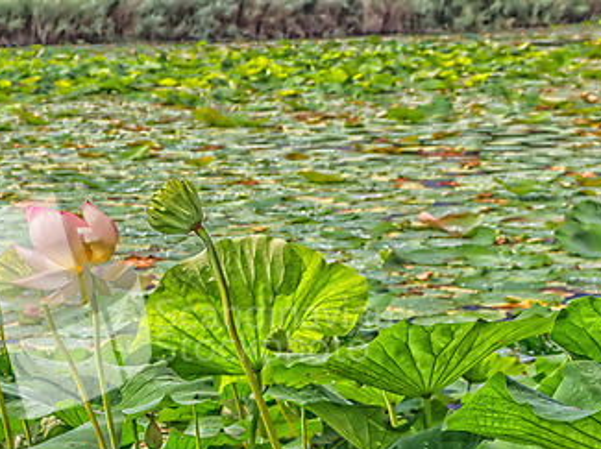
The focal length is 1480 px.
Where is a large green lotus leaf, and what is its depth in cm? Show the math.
Position in the image: (256, 300)
Endpoints: (148, 326), (365, 281)
Span in pixels = √((365 - 148)² + (326 - 281)²) = 222 px
Actual span ≈ 40.3 cm
Depth = focal length · actual span / span in pixels = 1480 · 40.3 / 222 = 268.7 cm
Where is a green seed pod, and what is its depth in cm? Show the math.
Position in the image: (176, 207)
Endpoints: (152, 226), (196, 191)
Span in pixels = √((196 - 152)² + (226 - 191)²) = 56 px
Actual span ≈ 7.2 cm
Depth = focal length · actual span / span in pixels = 1480 · 7.2 / 56 = 190.3 cm
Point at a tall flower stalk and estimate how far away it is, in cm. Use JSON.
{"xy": [87, 279], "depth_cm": 208.4}
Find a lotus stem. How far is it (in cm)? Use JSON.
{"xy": [113, 435], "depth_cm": 214.7}
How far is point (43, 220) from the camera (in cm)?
206.3
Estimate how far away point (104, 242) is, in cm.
208.1
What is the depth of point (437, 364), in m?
2.575
